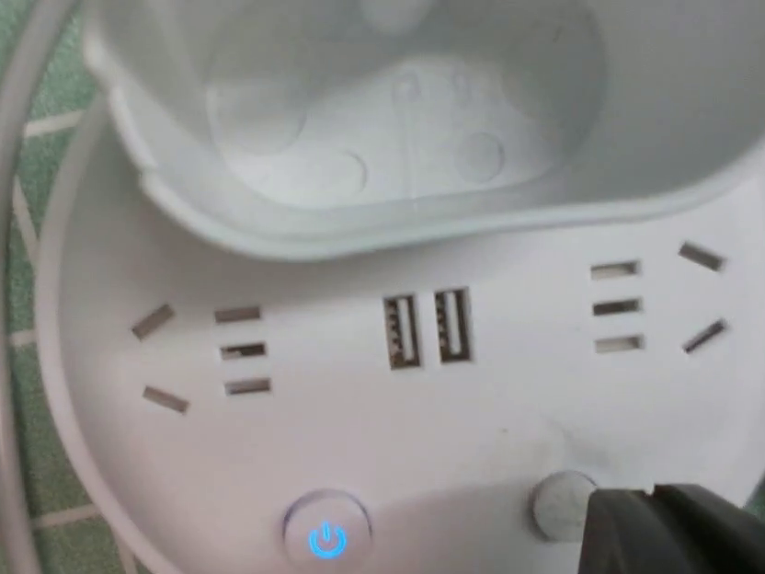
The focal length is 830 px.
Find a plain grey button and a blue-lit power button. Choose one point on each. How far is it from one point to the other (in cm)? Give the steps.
Plain grey button: pixel (557, 503), depth ≈ 14.7 cm
Blue-lit power button: pixel (325, 538), depth ≈ 14.6 cm
Gap in the image plane ≈ 4.1 cm
Depth gap = 14.7 − 14.6 = 0.1 cm
Distance = √(gap in the image plane² + depth gap²) = √(4.1² + 0.1²) = 4.1 cm
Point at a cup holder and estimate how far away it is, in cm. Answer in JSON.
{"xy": [386, 119], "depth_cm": 13.8}
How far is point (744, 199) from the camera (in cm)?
14.1
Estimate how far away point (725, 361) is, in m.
0.15
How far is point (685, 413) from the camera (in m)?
0.15
